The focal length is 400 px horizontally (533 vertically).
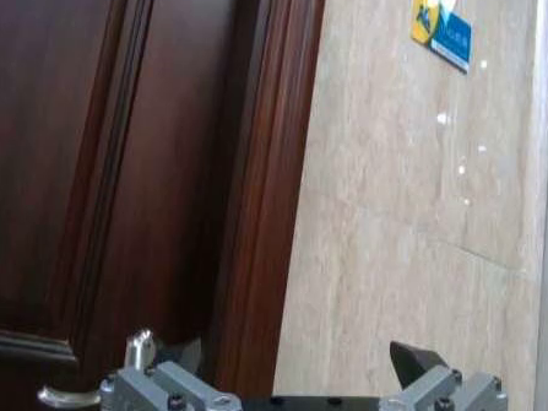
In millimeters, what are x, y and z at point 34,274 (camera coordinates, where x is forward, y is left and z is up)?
(433, 260, -56)

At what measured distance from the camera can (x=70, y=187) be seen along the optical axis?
456 millimetres

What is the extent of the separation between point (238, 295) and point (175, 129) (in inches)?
7.43

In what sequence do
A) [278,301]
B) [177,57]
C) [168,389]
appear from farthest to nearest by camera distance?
[177,57]
[278,301]
[168,389]

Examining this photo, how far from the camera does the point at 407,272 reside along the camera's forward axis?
531 mm

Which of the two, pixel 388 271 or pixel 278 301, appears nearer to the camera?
pixel 278 301

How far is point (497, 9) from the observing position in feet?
2.169

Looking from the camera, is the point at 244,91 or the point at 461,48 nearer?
the point at 244,91

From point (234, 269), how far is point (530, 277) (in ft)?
1.667

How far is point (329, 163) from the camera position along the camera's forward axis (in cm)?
49.7

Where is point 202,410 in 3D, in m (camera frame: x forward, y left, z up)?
(0.123, 0.022, -0.048)

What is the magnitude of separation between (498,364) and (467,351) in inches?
2.57

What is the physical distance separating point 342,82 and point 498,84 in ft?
1.005

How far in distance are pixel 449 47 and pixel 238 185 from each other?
1.250 ft

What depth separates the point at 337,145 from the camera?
1.657 feet

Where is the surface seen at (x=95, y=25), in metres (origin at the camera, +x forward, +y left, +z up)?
(0.484, 0.215, 0.163)

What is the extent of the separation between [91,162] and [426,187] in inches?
17.24

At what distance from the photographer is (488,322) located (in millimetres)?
588

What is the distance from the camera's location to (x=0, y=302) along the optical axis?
1.372 ft

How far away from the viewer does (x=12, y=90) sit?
44.4 cm

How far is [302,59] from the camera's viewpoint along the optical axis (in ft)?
1.544

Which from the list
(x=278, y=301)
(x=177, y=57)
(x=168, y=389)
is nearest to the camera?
(x=168, y=389)

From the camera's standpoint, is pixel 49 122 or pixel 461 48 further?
pixel 461 48
